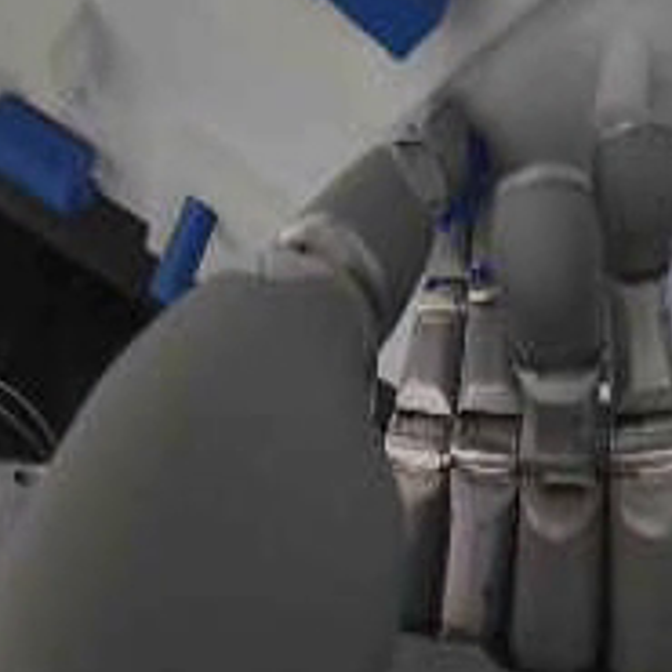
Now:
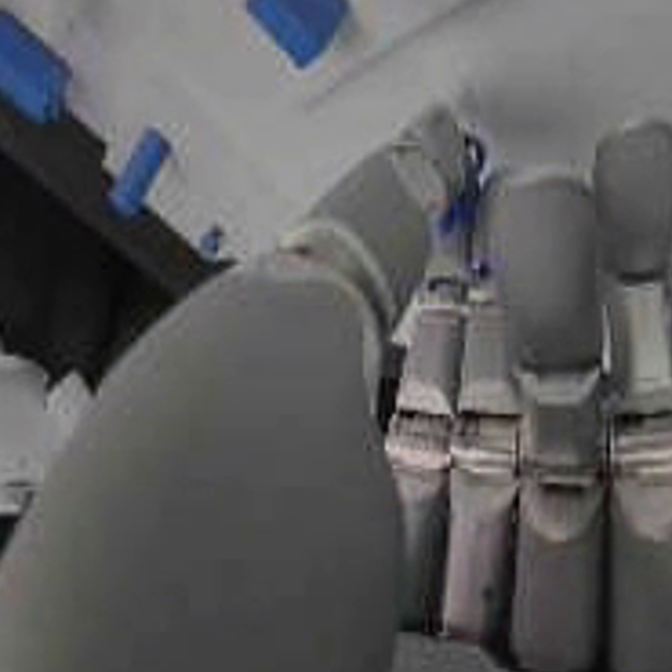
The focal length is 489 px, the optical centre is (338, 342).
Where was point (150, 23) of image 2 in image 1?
[172, 63]
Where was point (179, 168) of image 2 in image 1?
[230, 237]
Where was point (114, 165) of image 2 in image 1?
[157, 243]
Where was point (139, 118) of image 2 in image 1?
[180, 187]
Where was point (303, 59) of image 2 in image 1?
[402, 44]
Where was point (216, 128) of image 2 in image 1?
[272, 183]
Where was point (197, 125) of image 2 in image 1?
[249, 183]
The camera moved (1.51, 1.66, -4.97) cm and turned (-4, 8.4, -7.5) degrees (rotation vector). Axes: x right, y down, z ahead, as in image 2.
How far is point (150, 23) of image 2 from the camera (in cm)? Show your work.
Match in image 1: (172, 63)
Lens distortion: too large to triangulate
Depth by eye ≈ 18.0 cm
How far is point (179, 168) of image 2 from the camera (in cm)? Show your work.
Match in image 1: (230, 237)
Lens distortion: too large to triangulate
Depth by eye ≈ 25.7 cm
